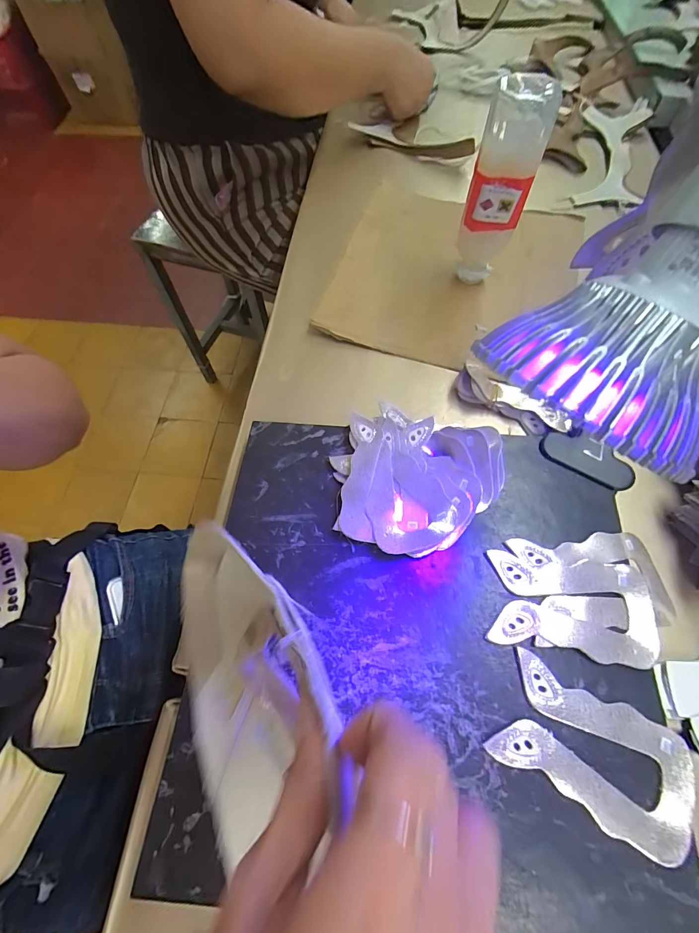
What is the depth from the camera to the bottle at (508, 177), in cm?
37.4
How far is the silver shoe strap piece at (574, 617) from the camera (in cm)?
26.1
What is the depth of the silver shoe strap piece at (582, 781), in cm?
22.3
